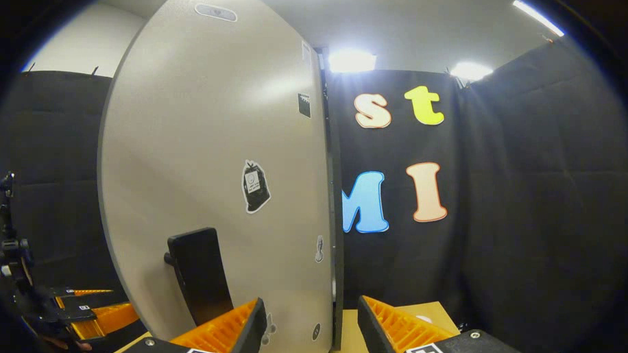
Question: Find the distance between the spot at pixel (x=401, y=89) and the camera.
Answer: 111.6 cm

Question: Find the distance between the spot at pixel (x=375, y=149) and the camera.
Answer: 102.9 cm

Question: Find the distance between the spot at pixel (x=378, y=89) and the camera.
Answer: 114.2 cm

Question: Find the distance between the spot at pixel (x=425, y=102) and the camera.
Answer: 106.2 cm

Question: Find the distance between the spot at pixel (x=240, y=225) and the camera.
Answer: 18.5 cm

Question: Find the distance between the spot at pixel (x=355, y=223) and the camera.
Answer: 93.2 cm

